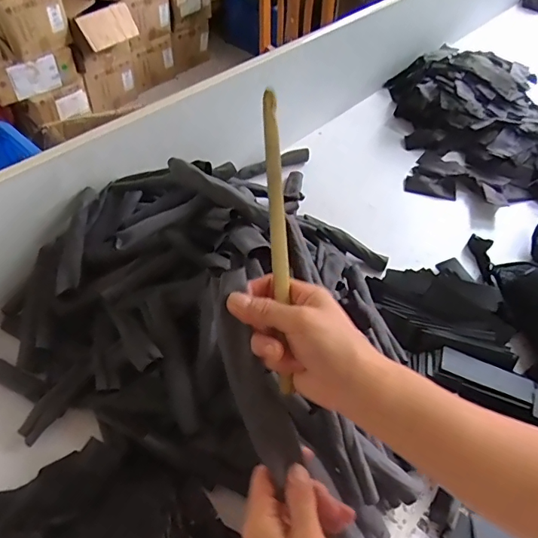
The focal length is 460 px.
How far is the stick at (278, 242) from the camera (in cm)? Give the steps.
Edge pixels: (268, 88), (289, 394)
Physical size ~ 26.4 cm
Apparent size = sqrt((289 - 268)**2 + (394 - 88)**2) = 307 px
Distance = focal length * physical size / apparent size = 460 * 26.4 / 307 = 39.6 cm
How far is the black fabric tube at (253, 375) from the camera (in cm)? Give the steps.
Edge pixels: (220, 276), (285, 483)
Physical size ~ 17.6 cm
Apparent size = sqrt((285 - 220)**2 + (483 - 276)**2) = 217 px
Distance = focal length * physical size / apparent size = 460 * 17.6 / 217 = 37.3 cm
